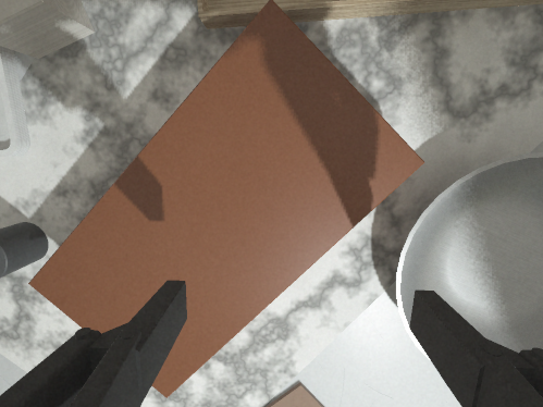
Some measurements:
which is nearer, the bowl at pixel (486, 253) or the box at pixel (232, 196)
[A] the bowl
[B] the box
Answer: B
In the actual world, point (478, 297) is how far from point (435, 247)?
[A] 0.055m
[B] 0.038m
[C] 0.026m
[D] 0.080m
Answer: A
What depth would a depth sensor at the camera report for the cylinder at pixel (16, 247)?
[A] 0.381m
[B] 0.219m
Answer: B
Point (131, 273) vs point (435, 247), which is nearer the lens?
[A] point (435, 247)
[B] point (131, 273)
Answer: B
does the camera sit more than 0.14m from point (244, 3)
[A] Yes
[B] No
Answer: A
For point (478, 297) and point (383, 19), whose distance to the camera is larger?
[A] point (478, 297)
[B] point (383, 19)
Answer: A
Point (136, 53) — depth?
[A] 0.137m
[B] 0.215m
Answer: B
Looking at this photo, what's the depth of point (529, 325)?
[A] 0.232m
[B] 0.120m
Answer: A
